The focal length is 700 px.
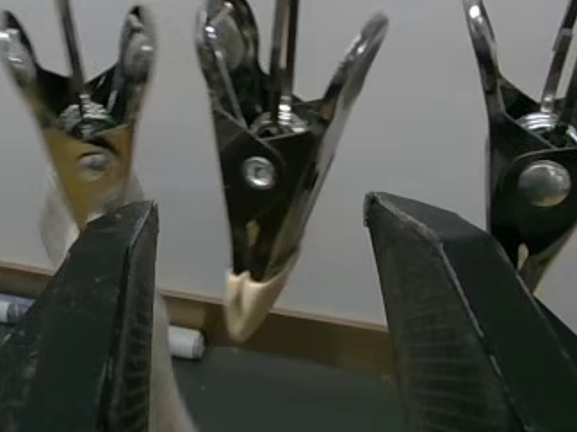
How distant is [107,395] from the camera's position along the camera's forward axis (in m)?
0.065

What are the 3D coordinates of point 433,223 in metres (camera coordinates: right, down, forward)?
(0.018, 0.001, 0.092)

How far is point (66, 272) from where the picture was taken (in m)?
0.078

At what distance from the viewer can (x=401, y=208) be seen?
101 millimetres

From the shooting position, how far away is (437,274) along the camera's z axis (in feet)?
0.275

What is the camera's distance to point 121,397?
0.069m

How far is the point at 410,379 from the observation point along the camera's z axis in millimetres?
95

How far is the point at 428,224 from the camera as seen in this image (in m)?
0.091

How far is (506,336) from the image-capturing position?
0.239 feet

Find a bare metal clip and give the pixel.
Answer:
(278, 148)
